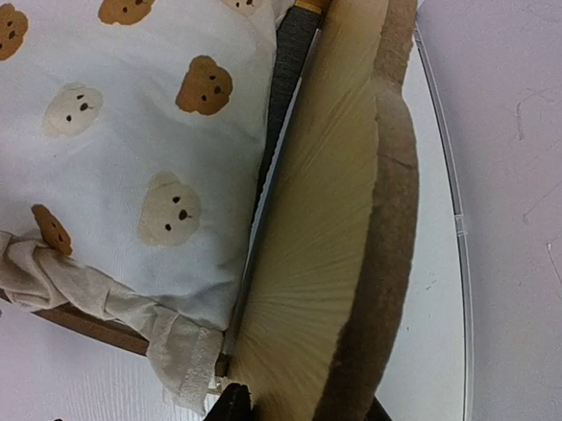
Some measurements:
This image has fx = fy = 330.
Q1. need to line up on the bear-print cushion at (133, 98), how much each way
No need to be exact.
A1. 0.09 m left, then 0.08 m up

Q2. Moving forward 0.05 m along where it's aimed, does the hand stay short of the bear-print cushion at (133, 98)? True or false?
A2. True

